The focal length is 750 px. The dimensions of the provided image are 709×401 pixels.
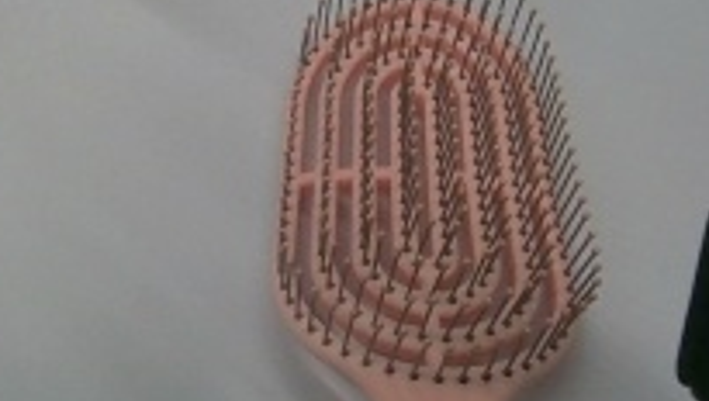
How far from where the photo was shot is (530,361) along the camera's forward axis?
0.525ft

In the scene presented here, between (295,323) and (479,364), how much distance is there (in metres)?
0.039

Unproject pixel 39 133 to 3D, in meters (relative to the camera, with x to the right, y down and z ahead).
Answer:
(-0.091, -0.019, 0.206)

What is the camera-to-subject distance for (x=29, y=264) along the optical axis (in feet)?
0.598

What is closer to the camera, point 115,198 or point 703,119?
point 115,198

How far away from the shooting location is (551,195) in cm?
19.9

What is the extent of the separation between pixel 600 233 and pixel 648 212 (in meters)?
0.015

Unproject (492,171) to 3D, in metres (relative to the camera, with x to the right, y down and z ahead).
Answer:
(0.034, -0.008, 0.197)

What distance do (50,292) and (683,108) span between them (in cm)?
18.0

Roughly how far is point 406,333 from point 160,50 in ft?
0.400

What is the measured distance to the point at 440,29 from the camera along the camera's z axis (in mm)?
215

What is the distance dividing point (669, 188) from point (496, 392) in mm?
89

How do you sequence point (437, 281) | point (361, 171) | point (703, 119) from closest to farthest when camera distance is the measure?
point (437, 281)
point (361, 171)
point (703, 119)

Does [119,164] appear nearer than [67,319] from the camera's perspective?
No

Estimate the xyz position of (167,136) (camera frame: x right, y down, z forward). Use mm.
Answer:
(-53, -18, 208)

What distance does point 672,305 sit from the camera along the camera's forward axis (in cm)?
19.0

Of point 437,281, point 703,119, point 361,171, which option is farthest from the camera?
point 703,119

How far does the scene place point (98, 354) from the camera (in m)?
0.171

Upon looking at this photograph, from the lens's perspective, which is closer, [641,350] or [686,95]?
[641,350]

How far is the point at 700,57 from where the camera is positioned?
239mm

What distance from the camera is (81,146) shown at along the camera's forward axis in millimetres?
204

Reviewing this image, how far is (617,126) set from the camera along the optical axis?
8.72 inches

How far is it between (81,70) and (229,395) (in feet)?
0.372
